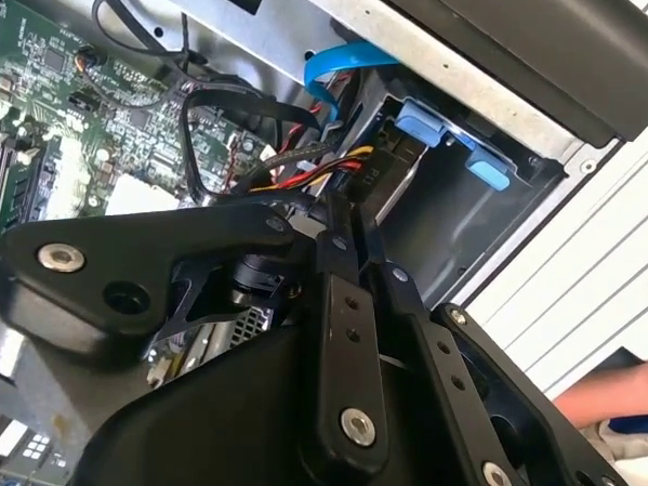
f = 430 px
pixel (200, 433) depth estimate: 6.2cm
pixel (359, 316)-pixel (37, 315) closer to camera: Pixel (37, 315)
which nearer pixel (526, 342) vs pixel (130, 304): Pixel (130, 304)
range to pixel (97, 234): 8.0cm
